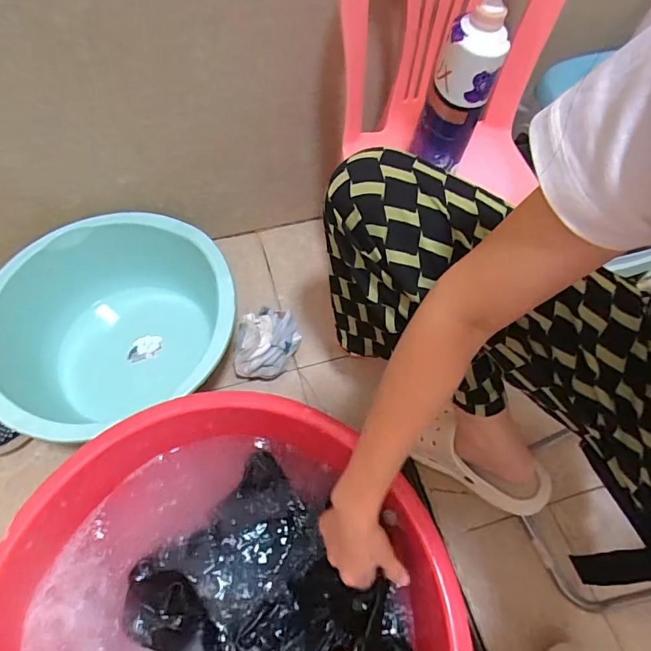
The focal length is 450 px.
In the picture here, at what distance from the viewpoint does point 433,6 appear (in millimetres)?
605

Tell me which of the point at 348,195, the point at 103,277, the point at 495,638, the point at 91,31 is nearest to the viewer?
the point at 348,195

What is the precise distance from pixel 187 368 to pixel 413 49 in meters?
0.642

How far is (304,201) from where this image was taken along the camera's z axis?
0.907 metres

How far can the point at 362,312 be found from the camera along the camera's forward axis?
23.83 inches

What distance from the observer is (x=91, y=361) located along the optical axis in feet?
2.443

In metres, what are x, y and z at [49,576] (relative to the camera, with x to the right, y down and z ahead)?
(-0.331, 0.299, 0.539)

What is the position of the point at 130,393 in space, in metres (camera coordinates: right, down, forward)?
(-0.335, 0.115, 0.758)

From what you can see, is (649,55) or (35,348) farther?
(35,348)

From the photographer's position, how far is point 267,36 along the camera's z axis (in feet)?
2.008

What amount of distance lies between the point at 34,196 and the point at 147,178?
17.5 cm

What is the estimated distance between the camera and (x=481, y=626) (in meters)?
0.652

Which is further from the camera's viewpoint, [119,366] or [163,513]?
[119,366]

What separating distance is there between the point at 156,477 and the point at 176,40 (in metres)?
0.582

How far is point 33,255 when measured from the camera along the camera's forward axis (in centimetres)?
68.7

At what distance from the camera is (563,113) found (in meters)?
0.267

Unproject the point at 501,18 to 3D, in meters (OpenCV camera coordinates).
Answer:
(0.200, -0.351, 0.497)

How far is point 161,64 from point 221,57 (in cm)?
8.5

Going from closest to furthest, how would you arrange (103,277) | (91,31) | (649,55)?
(649,55) → (91,31) → (103,277)

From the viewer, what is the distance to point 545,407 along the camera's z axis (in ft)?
1.754

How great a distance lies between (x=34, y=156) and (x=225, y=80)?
0.995 ft

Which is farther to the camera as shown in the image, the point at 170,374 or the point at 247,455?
the point at 170,374

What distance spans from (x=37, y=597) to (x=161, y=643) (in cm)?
15.4
